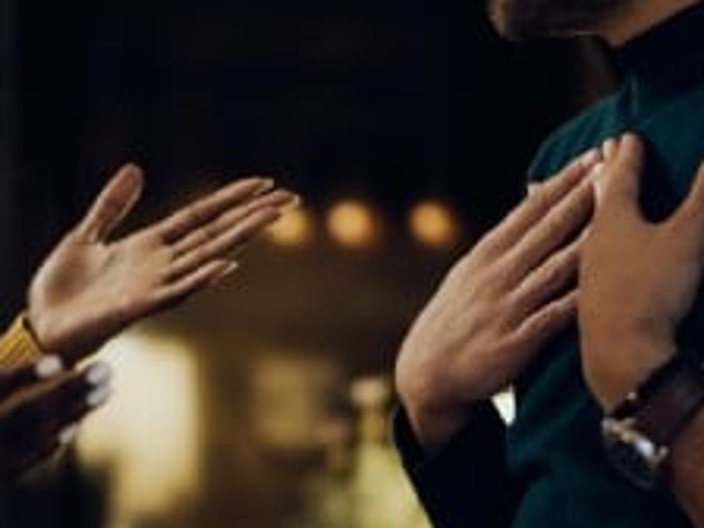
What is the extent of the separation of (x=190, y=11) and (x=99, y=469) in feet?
1.64

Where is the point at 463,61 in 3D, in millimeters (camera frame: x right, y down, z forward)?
(123, -224, 3712)

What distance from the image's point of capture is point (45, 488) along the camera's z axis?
11.7 feet

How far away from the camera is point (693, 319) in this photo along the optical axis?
1.77 meters

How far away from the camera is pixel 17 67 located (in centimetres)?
352

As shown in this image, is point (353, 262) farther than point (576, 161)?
Yes

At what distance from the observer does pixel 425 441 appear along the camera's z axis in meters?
1.94

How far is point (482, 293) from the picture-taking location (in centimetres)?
188

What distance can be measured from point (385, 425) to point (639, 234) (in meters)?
1.86

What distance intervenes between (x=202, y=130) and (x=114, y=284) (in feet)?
5.34

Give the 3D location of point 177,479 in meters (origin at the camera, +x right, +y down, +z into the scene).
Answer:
(-0.19, 0.23, 3.63)

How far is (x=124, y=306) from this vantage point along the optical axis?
1960mm

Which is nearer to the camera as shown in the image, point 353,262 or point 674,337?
point 674,337

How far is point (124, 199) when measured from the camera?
207 centimetres

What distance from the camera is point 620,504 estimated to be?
180cm

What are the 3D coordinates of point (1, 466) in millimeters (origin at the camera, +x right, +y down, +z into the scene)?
(-188, 109, 1809)

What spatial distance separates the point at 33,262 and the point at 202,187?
0.22m

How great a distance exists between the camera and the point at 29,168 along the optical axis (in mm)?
3529

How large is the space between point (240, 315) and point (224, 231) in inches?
65.3

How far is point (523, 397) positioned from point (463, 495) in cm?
8
